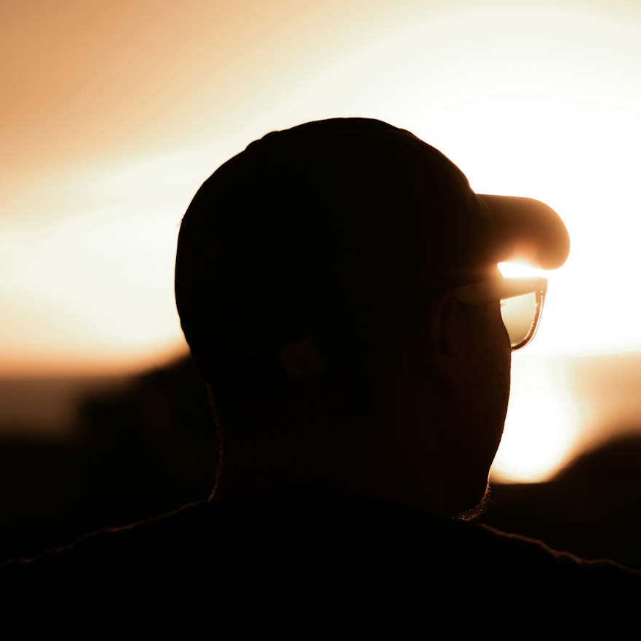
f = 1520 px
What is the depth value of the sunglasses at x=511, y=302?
42.7 inches
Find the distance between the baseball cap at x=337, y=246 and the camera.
33.8 inches
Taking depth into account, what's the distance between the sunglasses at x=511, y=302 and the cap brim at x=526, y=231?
4.3 inches
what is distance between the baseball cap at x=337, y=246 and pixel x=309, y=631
8.9 inches
